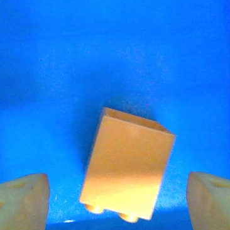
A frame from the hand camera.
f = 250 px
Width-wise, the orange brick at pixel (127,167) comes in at 32 millimeters.
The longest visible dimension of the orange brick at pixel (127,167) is 46 millimeters.
